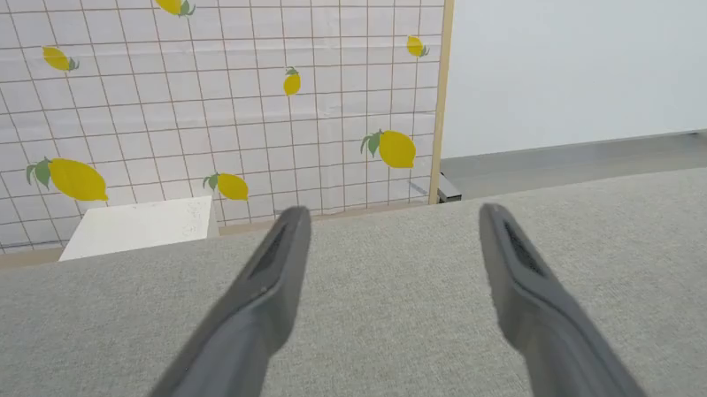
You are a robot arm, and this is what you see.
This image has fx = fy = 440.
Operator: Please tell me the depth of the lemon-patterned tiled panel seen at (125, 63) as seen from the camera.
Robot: About 0.695 meters from the camera.
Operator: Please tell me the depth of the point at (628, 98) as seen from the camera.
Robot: About 1.164 meters from the camera.
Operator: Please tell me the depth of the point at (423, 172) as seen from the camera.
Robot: About 0.934 meters from the camera.
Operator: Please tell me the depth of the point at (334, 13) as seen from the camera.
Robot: About 0.732 meters from the camera.
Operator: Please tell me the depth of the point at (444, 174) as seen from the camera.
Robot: About 1.156 meters from the camera.
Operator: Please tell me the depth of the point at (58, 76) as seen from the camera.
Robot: About 0.681 meters from the camera.
